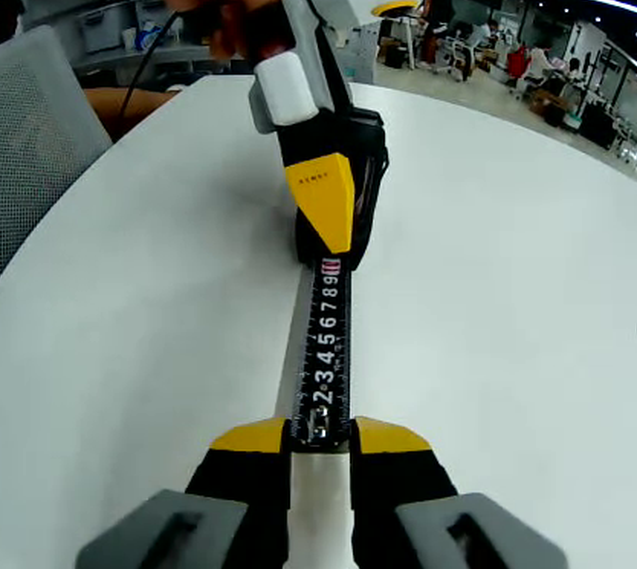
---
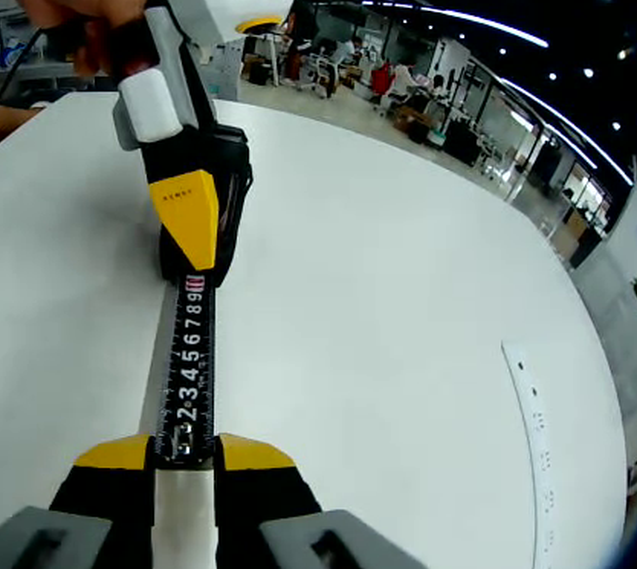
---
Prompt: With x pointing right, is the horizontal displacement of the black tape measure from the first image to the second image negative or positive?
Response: negative

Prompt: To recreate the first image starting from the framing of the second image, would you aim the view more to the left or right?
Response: left

